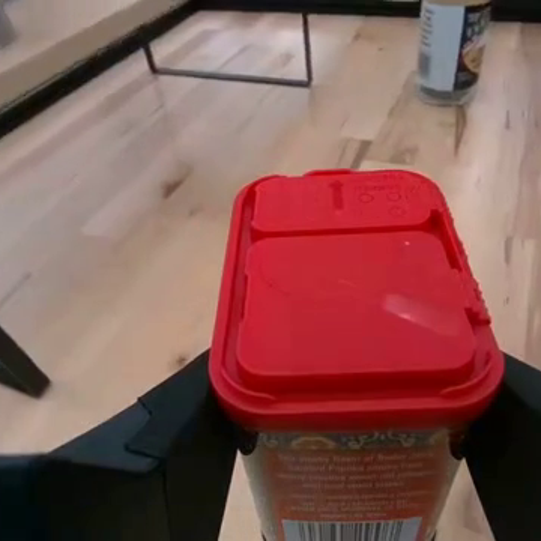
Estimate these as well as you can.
Q1. Determine whether the red lid is wider than 0.11 meters. (Y/N)
A1. N

Q2. If I'm looking through this camera, how far away is the red lid (m)?
A2. 0.081 meters

